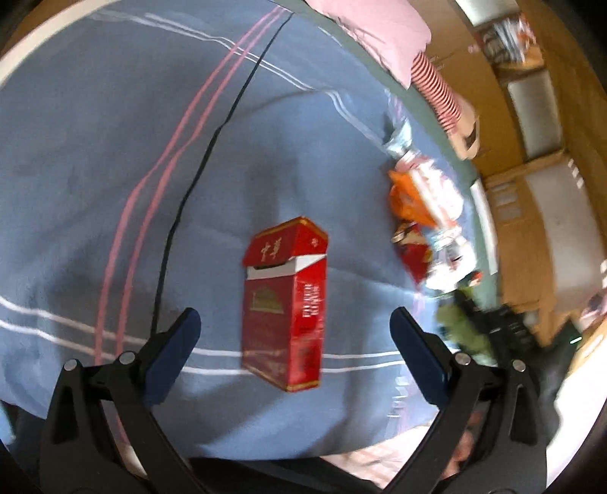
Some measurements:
What is the Euclidean distance between the surface at (300, 199) and the red cigarette pack located at (286, 304)? [millimetres] Tell me briefly.
=> Roughly 108mm.
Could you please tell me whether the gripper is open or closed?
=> The gripper is open.
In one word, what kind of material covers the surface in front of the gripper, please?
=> Fabric
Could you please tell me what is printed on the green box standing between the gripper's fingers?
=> The box between the gripper's fingers is red, not green, and it has gold and pale printing on it.
